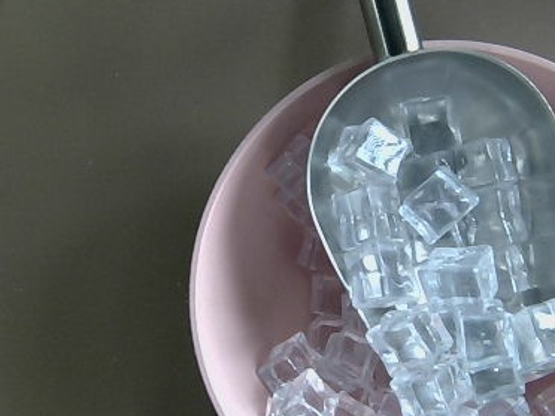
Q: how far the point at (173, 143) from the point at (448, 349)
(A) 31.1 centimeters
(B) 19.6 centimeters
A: B
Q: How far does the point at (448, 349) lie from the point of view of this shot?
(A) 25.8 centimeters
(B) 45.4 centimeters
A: A
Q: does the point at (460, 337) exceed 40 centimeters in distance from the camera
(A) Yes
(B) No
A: B
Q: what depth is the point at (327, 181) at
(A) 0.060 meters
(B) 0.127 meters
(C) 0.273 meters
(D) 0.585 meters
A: C
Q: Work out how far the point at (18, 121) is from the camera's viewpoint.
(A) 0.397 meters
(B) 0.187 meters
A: A
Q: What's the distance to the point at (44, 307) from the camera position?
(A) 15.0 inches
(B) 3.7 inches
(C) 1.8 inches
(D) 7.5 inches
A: A
